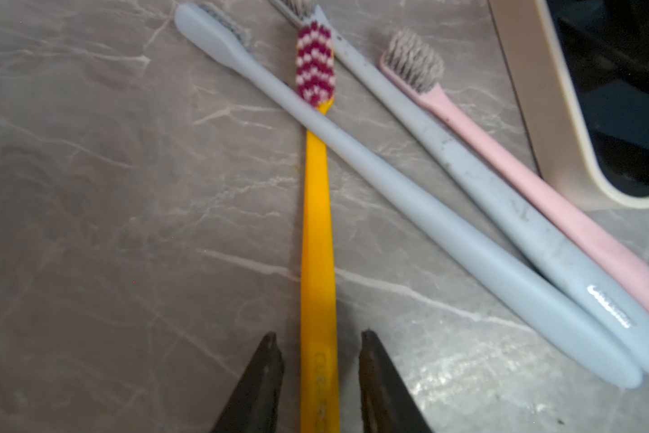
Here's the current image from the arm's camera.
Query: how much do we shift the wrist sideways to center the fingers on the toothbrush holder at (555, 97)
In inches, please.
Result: Right by 3 inches
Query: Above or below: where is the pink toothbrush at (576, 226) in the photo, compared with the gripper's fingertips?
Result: Above
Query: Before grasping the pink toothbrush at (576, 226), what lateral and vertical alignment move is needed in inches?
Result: Right by 3 inches / up by 1 inch
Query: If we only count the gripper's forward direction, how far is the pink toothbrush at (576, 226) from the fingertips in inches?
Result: 1 inch
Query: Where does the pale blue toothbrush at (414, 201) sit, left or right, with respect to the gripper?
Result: Right
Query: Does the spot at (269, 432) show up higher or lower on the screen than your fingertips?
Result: Lower
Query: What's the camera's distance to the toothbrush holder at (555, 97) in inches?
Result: 4 inches
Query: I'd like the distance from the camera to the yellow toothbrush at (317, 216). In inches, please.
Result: 4 inches
